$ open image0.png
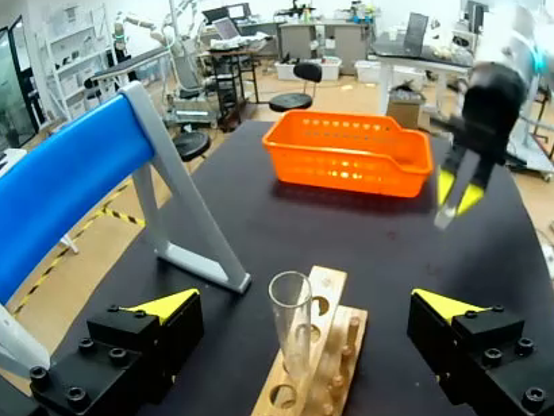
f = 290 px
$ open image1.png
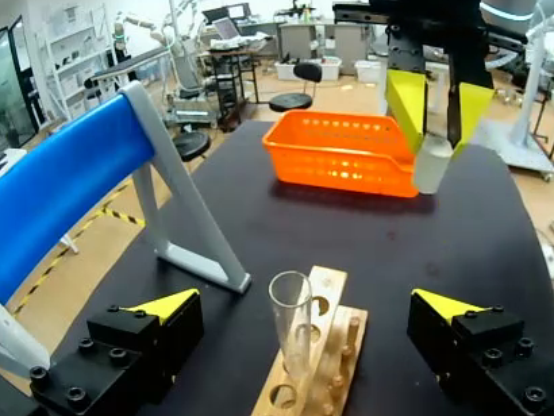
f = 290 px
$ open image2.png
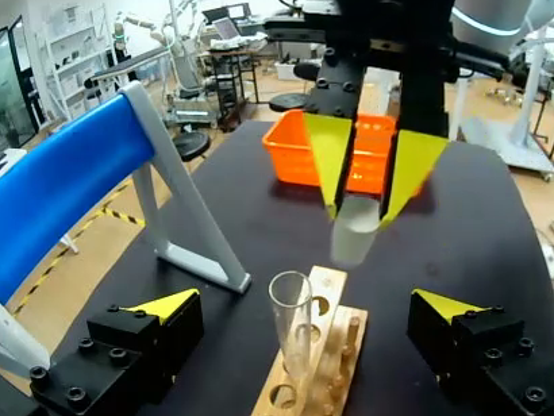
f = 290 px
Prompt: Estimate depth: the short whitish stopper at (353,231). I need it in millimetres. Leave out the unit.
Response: 105

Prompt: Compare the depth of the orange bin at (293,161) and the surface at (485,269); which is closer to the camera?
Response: surface at (485,269)

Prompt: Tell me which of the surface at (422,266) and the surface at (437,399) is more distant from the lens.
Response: surface at (422,266)

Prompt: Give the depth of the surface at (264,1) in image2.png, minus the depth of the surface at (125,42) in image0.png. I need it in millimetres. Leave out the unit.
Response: 2171

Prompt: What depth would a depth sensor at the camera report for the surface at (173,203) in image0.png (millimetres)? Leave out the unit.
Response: 531

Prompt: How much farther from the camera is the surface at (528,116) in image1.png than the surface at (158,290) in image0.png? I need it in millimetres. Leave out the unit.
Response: 1162

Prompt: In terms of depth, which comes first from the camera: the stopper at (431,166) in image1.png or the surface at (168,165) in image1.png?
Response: stopper at (431,166) in image1.png

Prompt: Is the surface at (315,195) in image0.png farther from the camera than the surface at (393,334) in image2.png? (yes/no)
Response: yes

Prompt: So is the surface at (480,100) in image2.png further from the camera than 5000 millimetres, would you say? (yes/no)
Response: no

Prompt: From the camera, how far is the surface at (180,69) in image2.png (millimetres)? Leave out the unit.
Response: 2490

